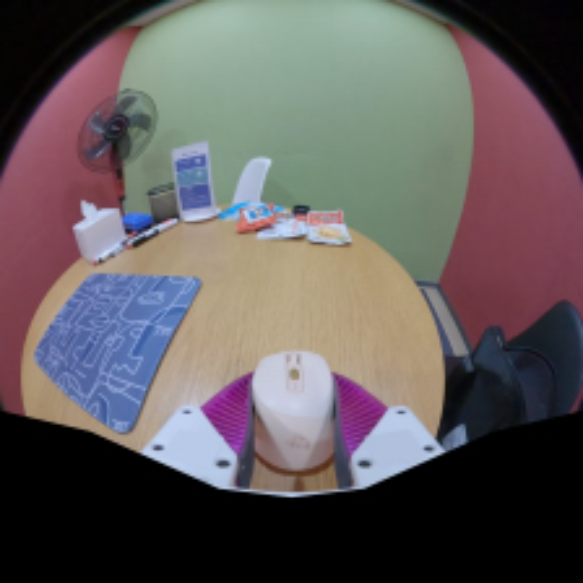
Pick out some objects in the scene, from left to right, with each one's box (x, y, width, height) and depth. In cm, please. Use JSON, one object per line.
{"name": "blue box", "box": [122, 213, 32, 19], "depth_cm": 46.2}
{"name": "marker pen", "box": [125, 219, 52, 28], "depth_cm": 45.6}
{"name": "white sign stand", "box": [172, 143, 49, 78], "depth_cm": 44.5}
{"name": "white plastic chair", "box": [232, 156, 39, 47], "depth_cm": 90.6}
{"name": "orange snack packet", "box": [237, 203, 39, 29], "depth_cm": 46.5}
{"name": "orange snack packet", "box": [307, 211, 37, 15], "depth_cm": 50.9}

